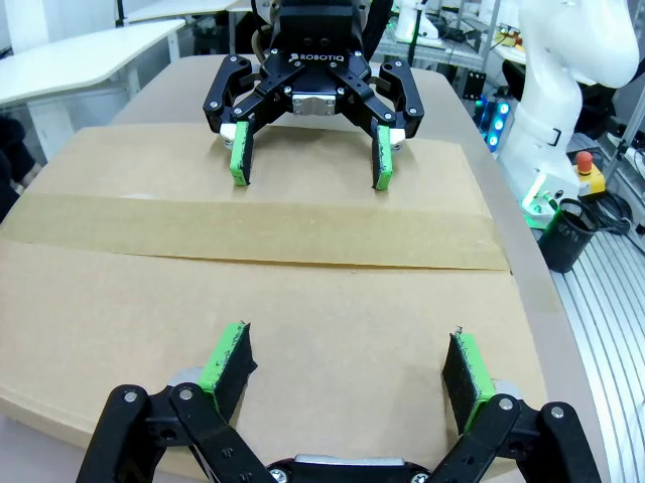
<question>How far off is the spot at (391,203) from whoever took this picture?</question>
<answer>8 in.</answer>
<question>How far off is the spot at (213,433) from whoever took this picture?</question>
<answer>3 in.</answer>
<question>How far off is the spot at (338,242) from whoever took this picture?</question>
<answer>7 in.</answer>
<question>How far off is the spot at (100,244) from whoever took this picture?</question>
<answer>7 in.</answer>
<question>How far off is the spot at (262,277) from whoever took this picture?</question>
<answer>7 in.</answer>
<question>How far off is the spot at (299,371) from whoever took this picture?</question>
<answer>6 in.</answer>
